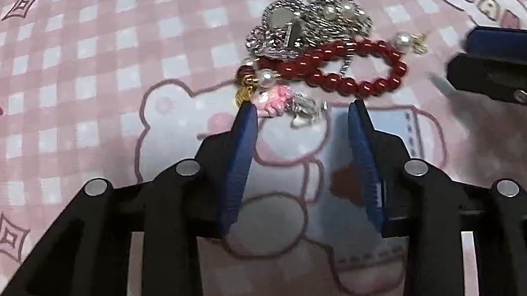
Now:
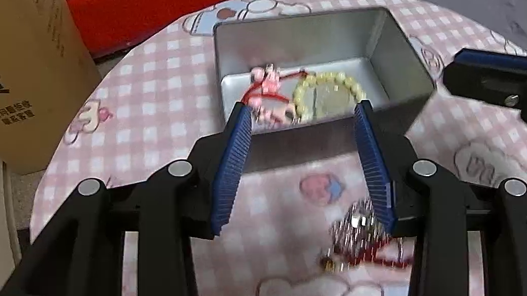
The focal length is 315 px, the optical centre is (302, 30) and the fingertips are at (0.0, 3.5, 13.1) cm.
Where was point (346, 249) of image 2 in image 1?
[277, 57]
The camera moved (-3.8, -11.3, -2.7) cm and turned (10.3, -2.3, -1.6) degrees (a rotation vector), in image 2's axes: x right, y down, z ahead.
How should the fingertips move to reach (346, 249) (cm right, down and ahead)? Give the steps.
Match in image 1: (277, 57)
Lens distortion: too large to triangulate
Depth: about 17.1 cm
Right of the camera: about 2.9 cm
Down from the camera: about 14.7 cm
From the fingertips = (right, down, depth) - fingertips = (2.9, 14.7, 17.1) - (0.0, 3.5, 13.1) = (2.9, 11.2, 4.0) cm
Between the fingers? no
